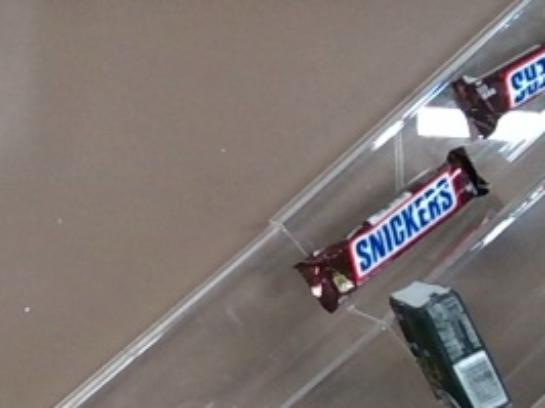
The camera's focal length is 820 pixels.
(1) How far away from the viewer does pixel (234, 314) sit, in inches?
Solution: 23.7 inches
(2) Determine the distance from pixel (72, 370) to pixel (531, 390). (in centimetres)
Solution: 33.3 centimetres
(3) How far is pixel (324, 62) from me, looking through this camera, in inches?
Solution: 24.8 inches
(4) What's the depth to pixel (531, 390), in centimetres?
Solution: 62.2 centimetres
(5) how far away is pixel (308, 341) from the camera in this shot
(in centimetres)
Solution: 60.9 centimetres
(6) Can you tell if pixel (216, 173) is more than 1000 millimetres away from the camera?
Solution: no
